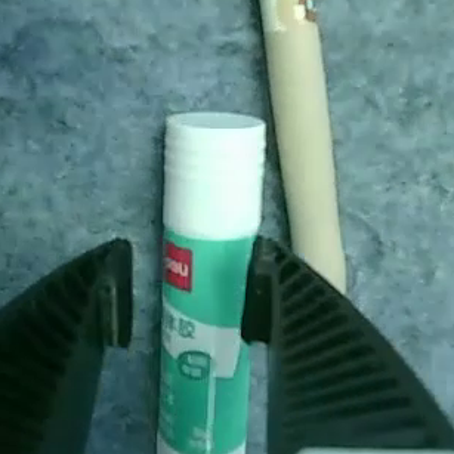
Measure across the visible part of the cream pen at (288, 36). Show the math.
Real span ≈ 1.0 cm
Opposite edges: (265, 39), (318, 33)
Span in pixels = √((318 − 265)² + (39 − 33)²) = 53 px
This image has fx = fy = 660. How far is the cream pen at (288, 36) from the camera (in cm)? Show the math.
Distance = focal length × real span ÷ span in pixels = 660 × 1.0 ÷ 53 = 12.5 cm
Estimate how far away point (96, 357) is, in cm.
11.3
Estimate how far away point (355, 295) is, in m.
0.148
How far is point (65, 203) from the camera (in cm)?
14.7
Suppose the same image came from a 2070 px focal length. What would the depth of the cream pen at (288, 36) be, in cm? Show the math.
Distance = focal length × real span ÷ span in pixels = 2070 × 1.0 ÷ 53 = 39.1 cm
